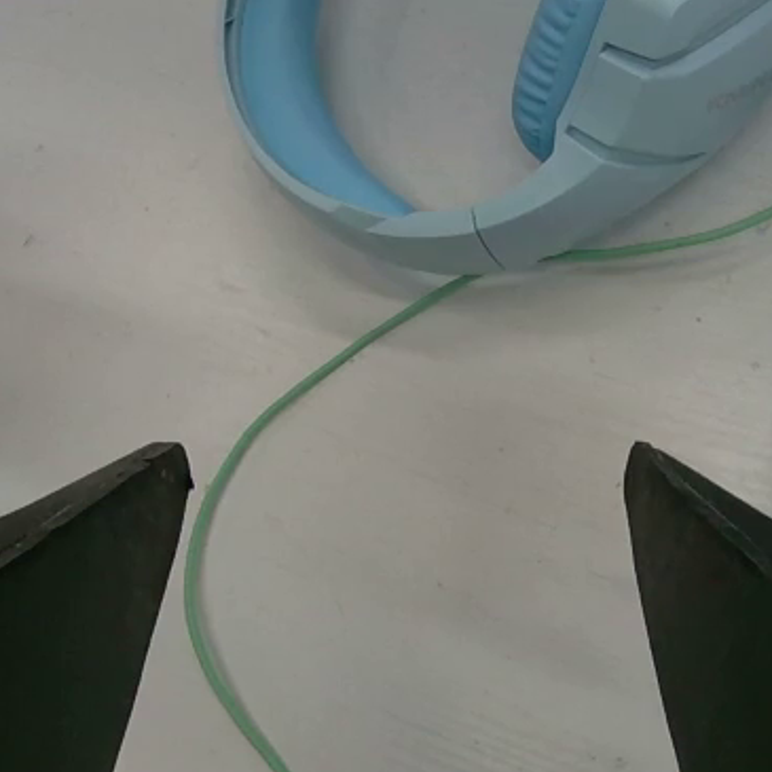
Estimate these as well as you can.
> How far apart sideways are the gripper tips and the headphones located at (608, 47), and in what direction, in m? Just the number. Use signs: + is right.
0.051
